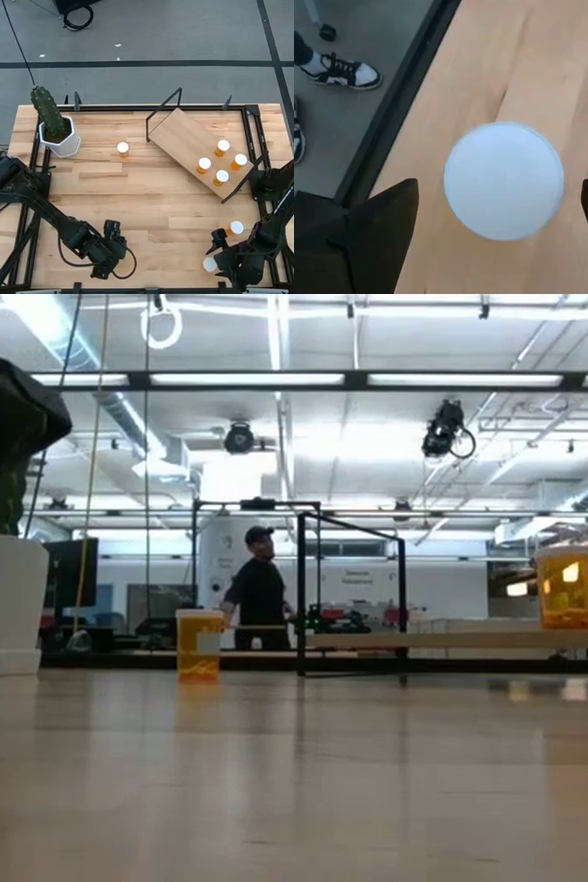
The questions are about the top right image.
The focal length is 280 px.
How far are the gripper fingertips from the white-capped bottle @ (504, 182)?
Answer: about 0.8 centimeters
